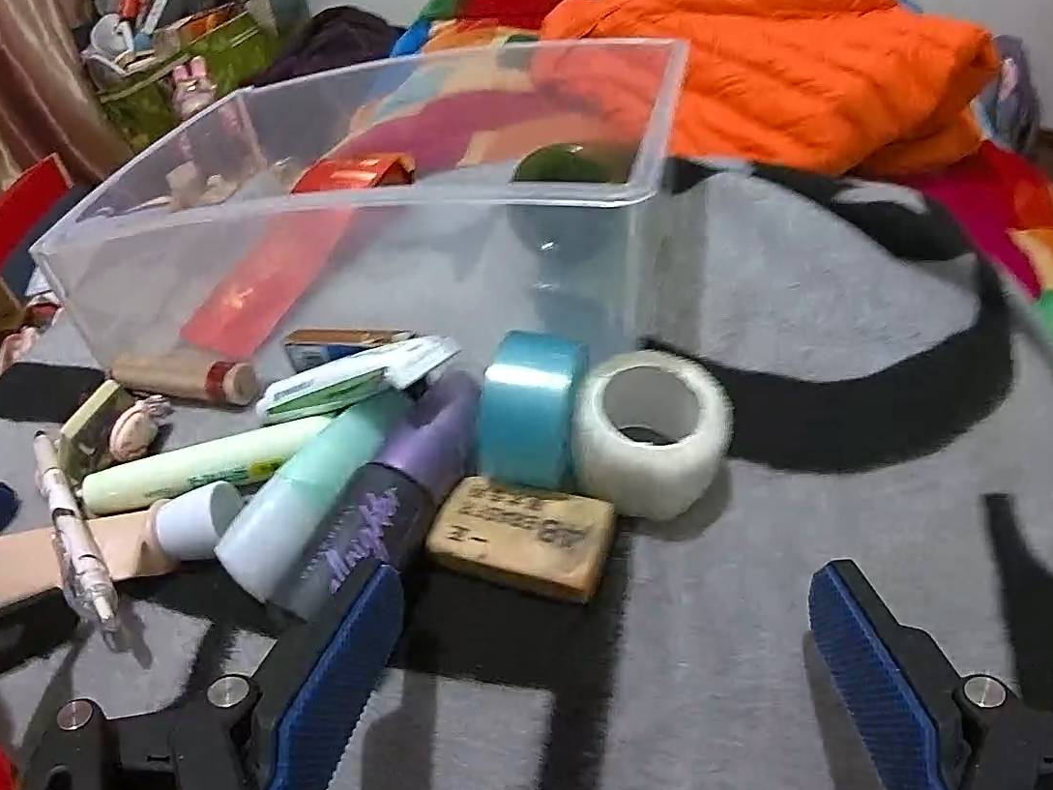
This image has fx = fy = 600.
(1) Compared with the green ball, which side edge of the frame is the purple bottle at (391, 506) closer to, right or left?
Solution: left
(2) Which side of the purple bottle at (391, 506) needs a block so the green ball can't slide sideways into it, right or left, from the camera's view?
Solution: right
